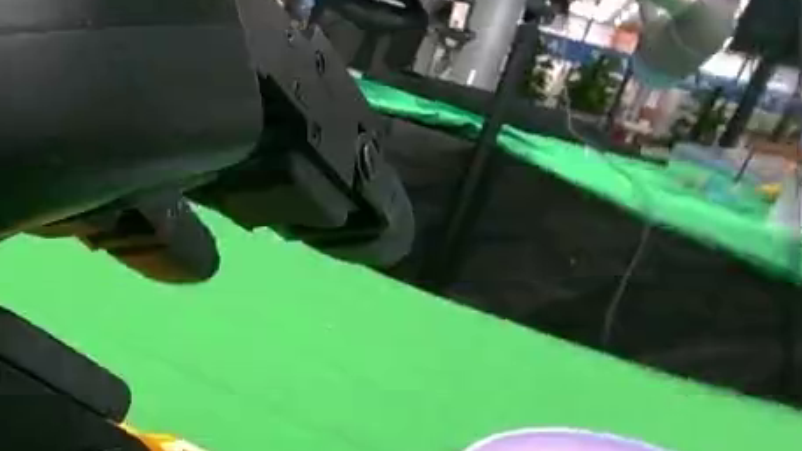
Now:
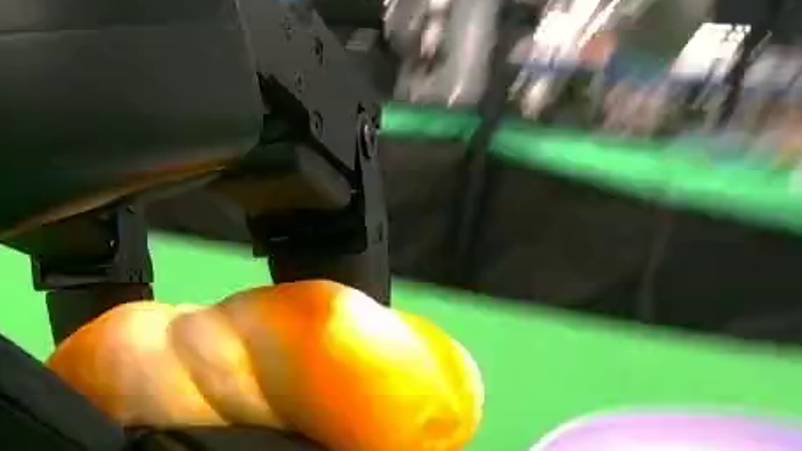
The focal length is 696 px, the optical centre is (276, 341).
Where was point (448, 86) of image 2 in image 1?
[468, 65]
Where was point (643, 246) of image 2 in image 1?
[621, 258]
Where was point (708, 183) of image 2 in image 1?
[692, 207]
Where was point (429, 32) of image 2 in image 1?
[456, 8]
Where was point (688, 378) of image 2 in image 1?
[619, 401]
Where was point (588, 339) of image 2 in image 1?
[542, 353]
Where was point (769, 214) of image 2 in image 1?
[742, 246]
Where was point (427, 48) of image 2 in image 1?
[454, 22]
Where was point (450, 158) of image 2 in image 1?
[457, 148]
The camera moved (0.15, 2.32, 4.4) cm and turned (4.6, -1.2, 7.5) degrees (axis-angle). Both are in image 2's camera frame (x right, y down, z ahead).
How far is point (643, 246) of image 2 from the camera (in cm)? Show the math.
Same point in image 1: (621, 258)
Lens distortion: small
Without the rotation = (621, 258) rotated by (-4.6, 1.2, -7.5) degrees = (626, 268)
Disparity in y = 268 - 246 = 22 px
Pixels from centre = 268 - 341 = -73 px
Depth = (focal length × move down - pixels from centre × move ahead) / disparity = (696 × 2.32 - (-73) × 4.4) / 22 = (1614.72 - (-321.2)) / 22 = 1935.92 / 22 = 88.0 cm
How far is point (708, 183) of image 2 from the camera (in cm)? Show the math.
Same point in image 1: (692, 207)
Lens distortion: small
Without the rotation = (692, 207) rotated by (-4.6, 1.2, -7.5) degrees = (688, 209)
Disparity in y = 209 - 183 = 26 px
Pixels from centre = 209 - 341 = -132 px
Depth = (focal length × move down - pixels from centre × move ahead) / disparity = (696 × 2.32 - (-132) × 4.4) / 26 = (1614.72 - (-580.8)) / 26 = 2195.52 / 26 = 84.4 cm
